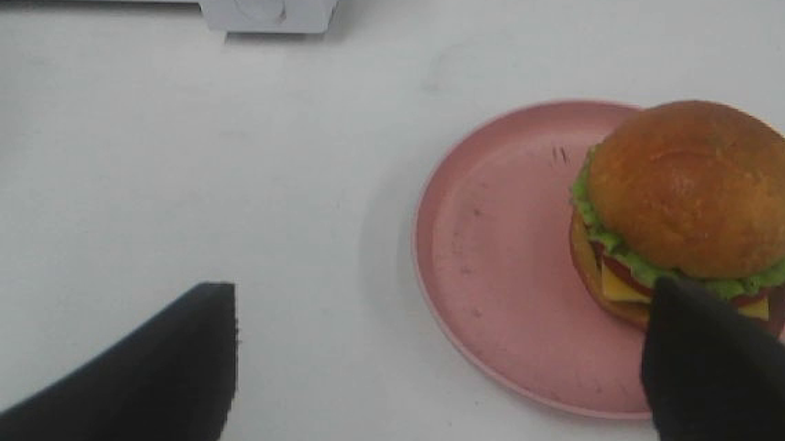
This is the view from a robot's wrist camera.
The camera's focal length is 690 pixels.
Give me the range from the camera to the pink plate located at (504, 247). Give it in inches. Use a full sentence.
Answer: The pink plate located at (504, 247) has a depth from the camera of 16 in.
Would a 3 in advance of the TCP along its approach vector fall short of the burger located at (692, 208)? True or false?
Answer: True
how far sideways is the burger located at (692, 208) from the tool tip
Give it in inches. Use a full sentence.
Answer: Compared with the fingertips, the burger located at (692, 208) sits off to the side by 5 in right.
